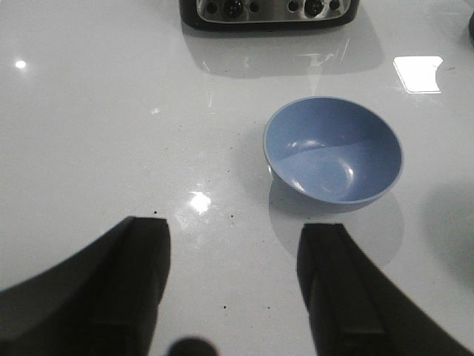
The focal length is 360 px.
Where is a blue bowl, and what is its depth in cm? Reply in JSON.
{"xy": [328, 146], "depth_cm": 41.4}
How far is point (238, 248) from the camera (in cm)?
34.7
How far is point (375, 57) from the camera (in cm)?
52.7
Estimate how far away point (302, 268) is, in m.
0.107
